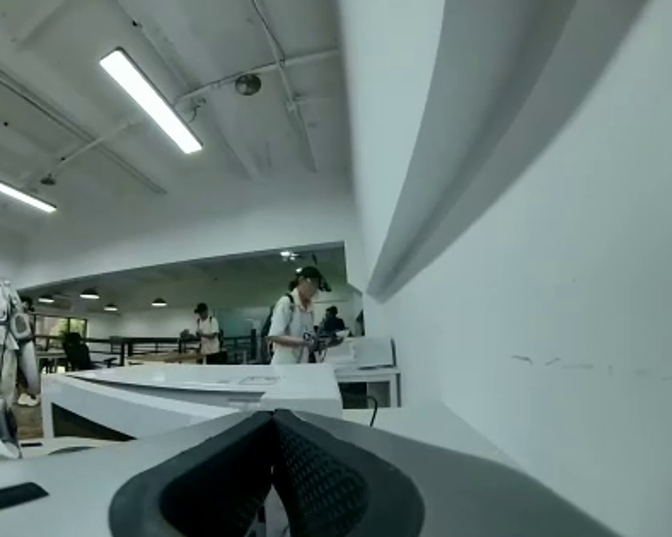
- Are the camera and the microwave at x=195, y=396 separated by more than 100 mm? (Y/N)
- Y.
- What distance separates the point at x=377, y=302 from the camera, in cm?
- 280.2 cm from the camera.
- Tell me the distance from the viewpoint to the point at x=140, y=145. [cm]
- Roughly 238.0 cm.
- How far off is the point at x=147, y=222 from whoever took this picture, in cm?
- The point at x=147, y=222 sits about 322.0 cm away.
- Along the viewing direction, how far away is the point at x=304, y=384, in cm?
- About 30.4 cm.
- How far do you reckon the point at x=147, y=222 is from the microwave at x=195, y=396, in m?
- Somewhere around 4.092 m.
